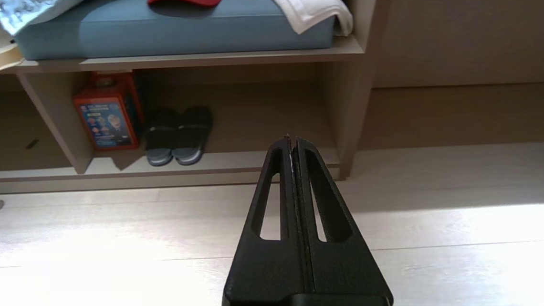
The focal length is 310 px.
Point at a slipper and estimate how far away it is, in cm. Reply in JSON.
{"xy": [197, 116], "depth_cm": 108.1}
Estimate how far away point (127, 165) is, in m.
0.96
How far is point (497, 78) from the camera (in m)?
1.34
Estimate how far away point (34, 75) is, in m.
0.73
